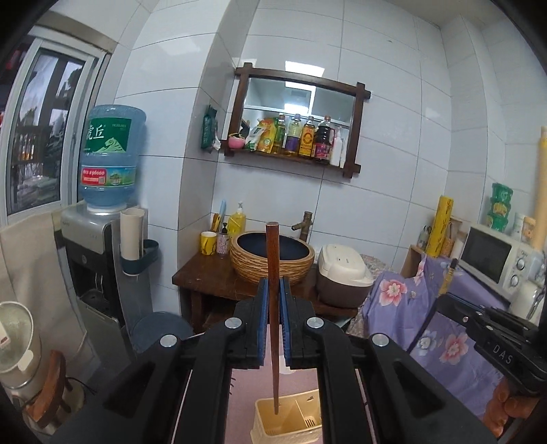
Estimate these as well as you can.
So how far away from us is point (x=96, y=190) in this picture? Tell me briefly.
Measured from the camera, point (x=96, y=190) is 21.2 inches away.

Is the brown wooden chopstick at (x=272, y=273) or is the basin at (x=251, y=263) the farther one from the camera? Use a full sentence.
Given the brown wooden chopstick at (x=272, y=273) and the basin at (x=251, y=263), the farther one from the lens is the basin.

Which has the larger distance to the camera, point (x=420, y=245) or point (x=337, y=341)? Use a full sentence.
Of point (x=420, y=245) and point (x=337, y=341), the one farther from the camera is point (x=420, y=245).

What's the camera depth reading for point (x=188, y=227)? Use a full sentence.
From the viewpoint of this photo, point (x=188, y=227) is 35.8 inches away.

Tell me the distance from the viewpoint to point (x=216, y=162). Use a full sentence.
In this image, the depth of point (x=216, y=162) is roughly 43.6 inches.

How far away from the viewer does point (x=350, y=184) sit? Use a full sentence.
Judging by eye, point (x=350, y=184) is 43.9 inches from the camera.

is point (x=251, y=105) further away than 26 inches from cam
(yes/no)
Yes.

